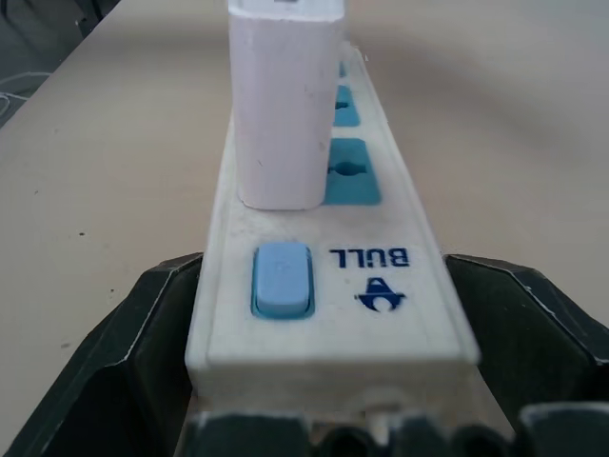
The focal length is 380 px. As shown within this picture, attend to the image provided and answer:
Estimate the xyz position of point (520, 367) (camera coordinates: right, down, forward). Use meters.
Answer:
(0.041, 0.026, 0.070)

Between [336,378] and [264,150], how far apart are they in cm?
4.8

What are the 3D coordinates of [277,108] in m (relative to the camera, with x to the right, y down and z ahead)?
(-0.004, -0.024, 0.074)

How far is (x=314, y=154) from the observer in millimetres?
81

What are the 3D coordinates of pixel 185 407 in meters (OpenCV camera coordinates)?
(-0.023, 0.036, 0.074)

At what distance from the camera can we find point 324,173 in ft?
0.288

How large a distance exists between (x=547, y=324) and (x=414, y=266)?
26mm

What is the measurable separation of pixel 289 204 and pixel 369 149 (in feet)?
0.122

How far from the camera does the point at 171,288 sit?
0.072m

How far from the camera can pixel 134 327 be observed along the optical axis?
0.204ft

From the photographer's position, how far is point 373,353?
6.9cm

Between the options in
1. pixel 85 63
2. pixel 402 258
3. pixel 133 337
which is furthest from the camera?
pixel 85 63

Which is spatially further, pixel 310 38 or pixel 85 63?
pixel 85 63

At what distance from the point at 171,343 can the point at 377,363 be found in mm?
38

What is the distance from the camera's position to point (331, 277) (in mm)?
78

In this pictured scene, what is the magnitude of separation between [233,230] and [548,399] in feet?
0.225

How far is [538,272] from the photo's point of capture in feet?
0.238

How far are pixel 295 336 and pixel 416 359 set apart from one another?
2.2 cm

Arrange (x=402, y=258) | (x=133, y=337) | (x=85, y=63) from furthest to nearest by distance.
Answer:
(x=85, y=63)
(x=402, y=258)
(x=133, y=337)

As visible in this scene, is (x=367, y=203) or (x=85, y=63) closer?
(x=367, y=203)

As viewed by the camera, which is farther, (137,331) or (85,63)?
(85,63)

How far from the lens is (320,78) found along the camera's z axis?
7.1 cm

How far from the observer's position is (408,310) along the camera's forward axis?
0.073 meters
